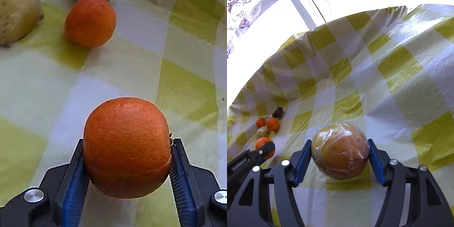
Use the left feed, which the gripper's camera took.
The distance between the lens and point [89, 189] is 13 cm.
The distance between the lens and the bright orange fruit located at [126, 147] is 10 cm.
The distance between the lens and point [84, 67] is 18 cm.
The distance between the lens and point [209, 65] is 24 cm.
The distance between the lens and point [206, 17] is 26 cm.
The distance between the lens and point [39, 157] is 13 cm.
